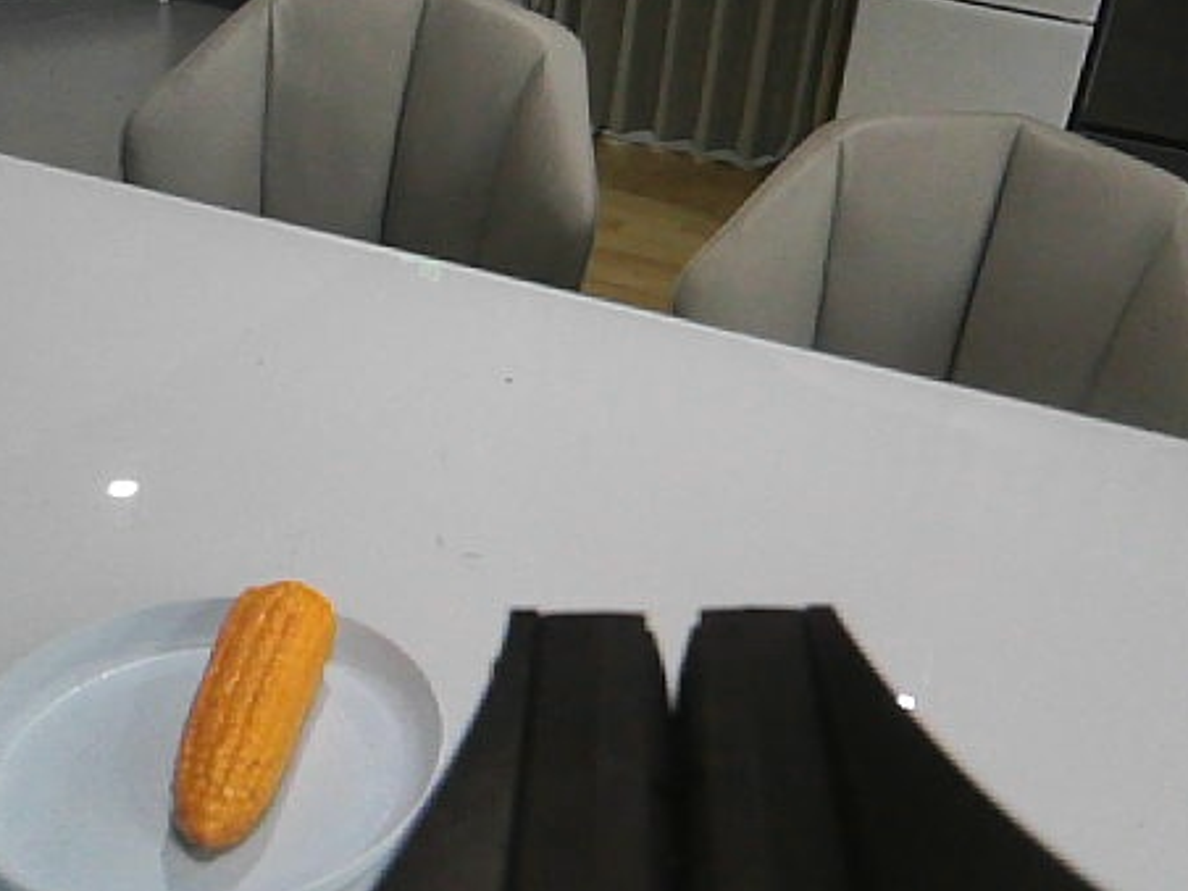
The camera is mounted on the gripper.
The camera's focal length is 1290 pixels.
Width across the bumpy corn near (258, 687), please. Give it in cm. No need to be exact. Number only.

4

